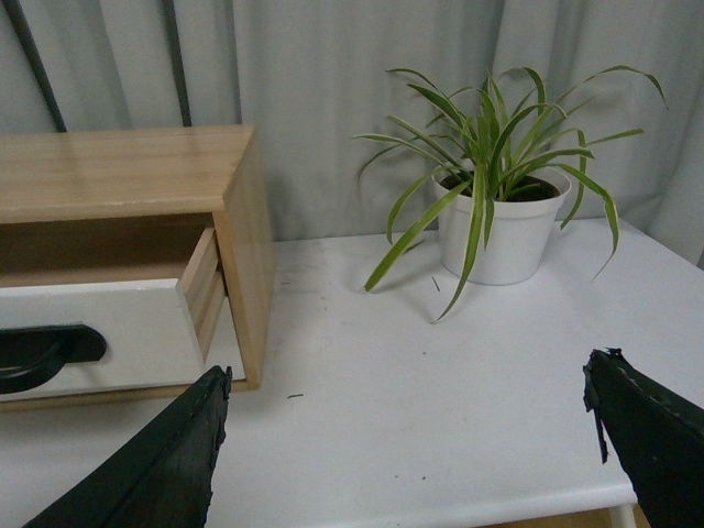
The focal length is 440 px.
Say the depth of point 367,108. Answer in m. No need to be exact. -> 0.61
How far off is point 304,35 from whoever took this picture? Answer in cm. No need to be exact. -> 55
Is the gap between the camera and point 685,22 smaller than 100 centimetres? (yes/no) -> yes
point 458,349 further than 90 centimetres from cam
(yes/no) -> no
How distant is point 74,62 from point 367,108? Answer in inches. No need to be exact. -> 15
